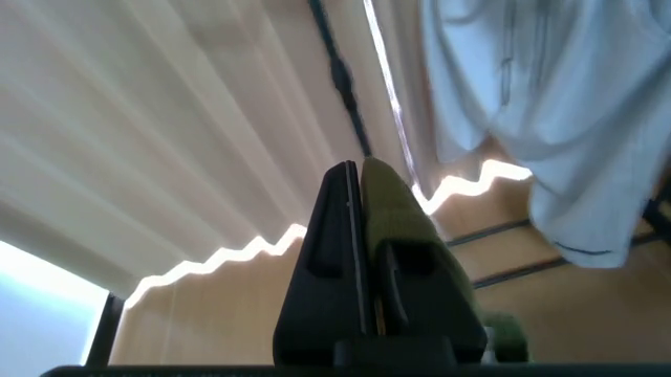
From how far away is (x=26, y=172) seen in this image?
0.96m

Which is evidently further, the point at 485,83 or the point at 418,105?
the point at 418,105

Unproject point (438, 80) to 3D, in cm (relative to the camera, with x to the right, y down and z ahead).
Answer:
(23.8, -25.0, 76.5)

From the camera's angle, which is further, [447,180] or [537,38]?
[447,180]

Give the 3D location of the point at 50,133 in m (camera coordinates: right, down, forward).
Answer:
(-0.758, -0.153, 0.895)

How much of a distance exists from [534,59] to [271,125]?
671mm

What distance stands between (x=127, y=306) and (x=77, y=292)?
0.22 metres

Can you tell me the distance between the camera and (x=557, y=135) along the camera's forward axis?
0.58 m

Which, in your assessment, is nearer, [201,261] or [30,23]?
[30,23]

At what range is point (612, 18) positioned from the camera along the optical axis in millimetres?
426

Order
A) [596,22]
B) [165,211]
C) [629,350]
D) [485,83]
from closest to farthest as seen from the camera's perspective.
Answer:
[596,22]
[485,83]
[629,350]
[165,211]

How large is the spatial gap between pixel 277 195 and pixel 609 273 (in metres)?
1.05

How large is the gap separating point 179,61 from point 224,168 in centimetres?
36.1

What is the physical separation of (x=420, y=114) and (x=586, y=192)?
1.566 ft

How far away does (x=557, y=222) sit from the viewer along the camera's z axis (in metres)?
0.76

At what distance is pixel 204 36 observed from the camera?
30.61 inches

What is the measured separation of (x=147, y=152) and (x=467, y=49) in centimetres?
89.3

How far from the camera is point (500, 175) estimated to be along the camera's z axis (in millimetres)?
1262

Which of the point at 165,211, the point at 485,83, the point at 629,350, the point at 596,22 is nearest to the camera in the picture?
the point at 596,22

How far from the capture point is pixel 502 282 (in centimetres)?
104.8

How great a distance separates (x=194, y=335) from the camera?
1281 mm

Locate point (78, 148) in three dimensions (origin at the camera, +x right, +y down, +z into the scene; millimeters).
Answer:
(-721, -119, 943)

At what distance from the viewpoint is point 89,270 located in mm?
1310
